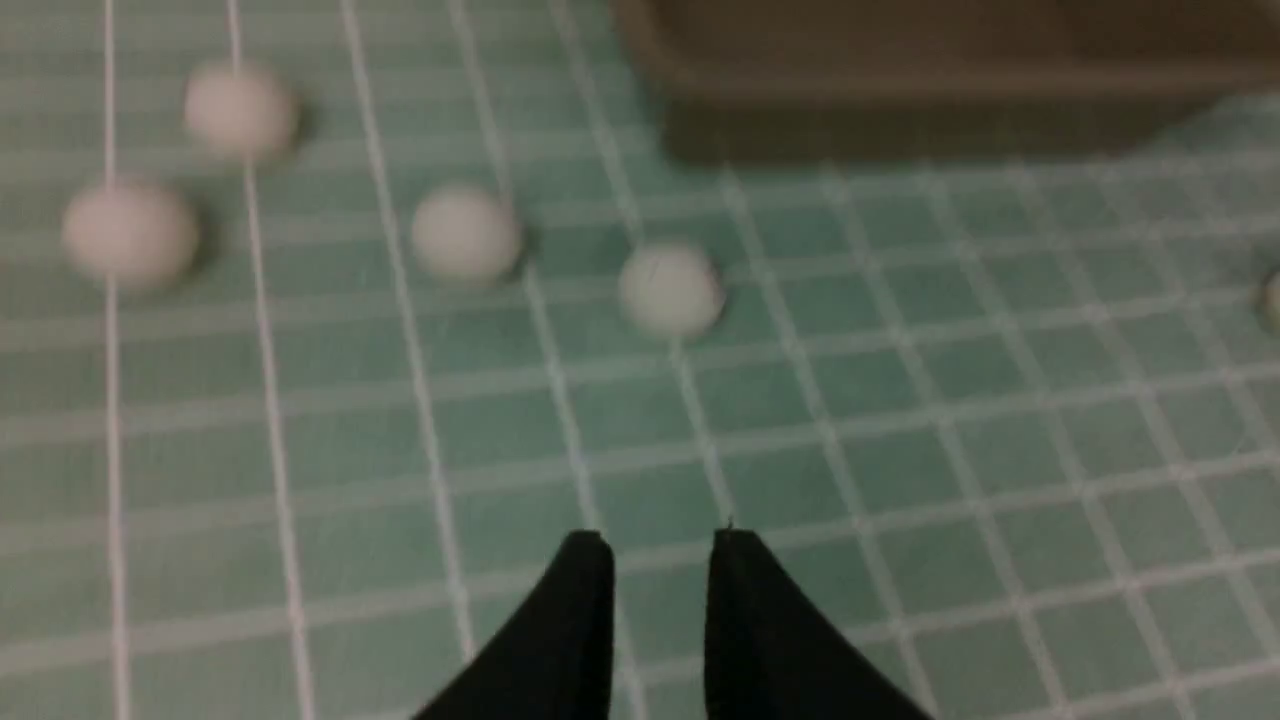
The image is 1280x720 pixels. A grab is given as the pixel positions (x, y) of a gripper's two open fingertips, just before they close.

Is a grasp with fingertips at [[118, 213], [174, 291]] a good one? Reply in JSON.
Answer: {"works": true}

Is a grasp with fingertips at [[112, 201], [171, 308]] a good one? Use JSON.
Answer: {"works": true}

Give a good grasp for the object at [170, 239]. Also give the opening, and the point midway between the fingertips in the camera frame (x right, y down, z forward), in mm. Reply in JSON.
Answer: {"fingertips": [[50, 273], [223, 223]], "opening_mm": 67, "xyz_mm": [-209, -51, 376]}

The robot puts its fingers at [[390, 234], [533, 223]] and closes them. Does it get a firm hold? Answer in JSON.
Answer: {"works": true}

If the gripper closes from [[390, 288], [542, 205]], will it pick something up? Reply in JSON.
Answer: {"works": false, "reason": "blocked"}

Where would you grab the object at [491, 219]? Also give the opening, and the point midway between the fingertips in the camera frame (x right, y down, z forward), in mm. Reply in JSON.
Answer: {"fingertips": [[391, 268], [546, 231]], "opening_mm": 73, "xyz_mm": [-77, -55, 404]}

